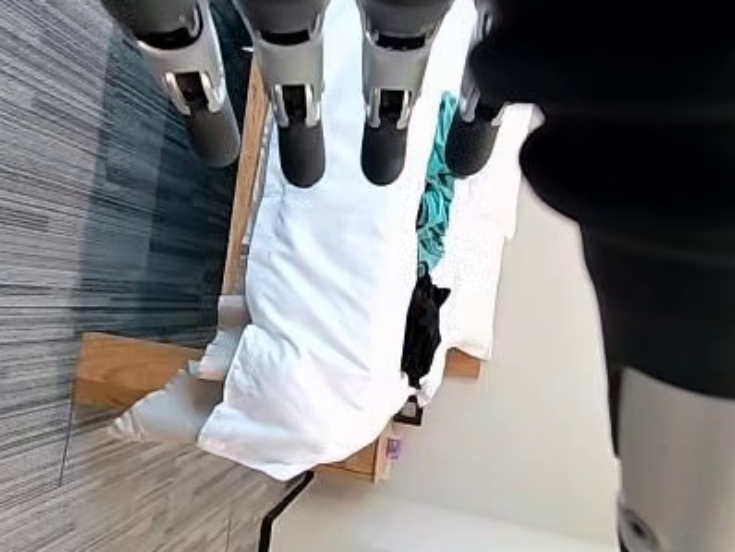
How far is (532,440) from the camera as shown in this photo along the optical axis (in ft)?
6.73

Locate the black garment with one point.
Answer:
(427, 331)

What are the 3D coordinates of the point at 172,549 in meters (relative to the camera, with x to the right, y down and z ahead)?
(-0.499, 0.702, 1.469)

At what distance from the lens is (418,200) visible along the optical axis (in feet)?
3.31

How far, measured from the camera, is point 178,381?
990 mm

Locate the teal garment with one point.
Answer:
(442, 174)

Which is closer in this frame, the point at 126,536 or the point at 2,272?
the point at 2,272

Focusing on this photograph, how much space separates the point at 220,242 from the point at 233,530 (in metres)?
0.94

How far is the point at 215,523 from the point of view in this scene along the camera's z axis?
1667mm

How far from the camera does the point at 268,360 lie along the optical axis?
2.937ft

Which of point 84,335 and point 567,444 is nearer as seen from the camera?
point 84,335

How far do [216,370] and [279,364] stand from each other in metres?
0.11

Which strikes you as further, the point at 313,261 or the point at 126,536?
the point at 126,536

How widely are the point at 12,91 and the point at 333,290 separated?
55.2cm

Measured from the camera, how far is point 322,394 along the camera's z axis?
2.958ft

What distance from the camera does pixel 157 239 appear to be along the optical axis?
1243 millimetres

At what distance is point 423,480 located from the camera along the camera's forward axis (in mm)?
2142

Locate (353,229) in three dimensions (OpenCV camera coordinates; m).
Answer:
(-0.023, -0.073, 0.927)

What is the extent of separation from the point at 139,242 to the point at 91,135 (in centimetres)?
23.5
